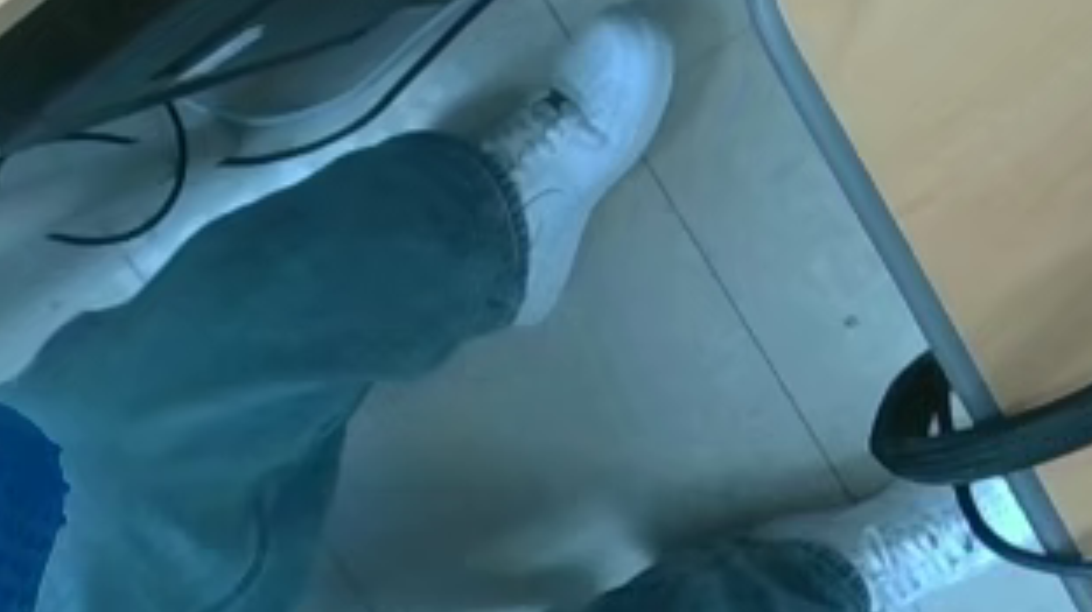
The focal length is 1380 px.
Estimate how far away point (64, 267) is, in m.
1.266
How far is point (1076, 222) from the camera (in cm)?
36.8
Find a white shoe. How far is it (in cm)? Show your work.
Position in the image: (572, 145)
Opposite edges: (505, 124), (611, 186)
Size in the image = √((611 - 505)² + (186 - 124)²) = 123 px
Real size ≈ 9.6 cm
Depth = focal length × real size / size in the image = 1380 × 9.6 / 123 = 107.7 cm
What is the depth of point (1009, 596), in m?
1.165
